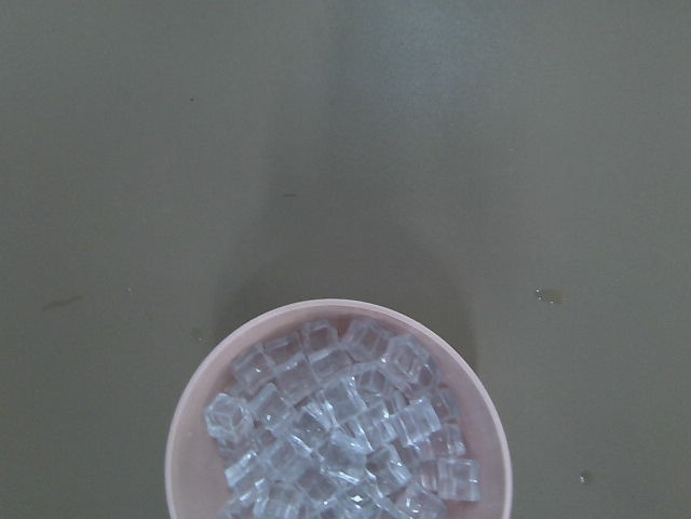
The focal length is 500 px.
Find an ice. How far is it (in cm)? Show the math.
Position in the image: (457, 483)
Edge pixels: (438, 480), (477, 480)
Span in the image = 477 - 438 = 39 px
Actual span ~ 2.5 cm
Distance from the camera = focal length * actual span / span in the image = 500 * 2.5 / 39 = 32.1 cm
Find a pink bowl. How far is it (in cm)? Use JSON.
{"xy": [198, 494], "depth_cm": 31.8}
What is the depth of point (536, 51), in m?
0.395
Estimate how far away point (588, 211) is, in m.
0.382
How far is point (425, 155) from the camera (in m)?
0.395
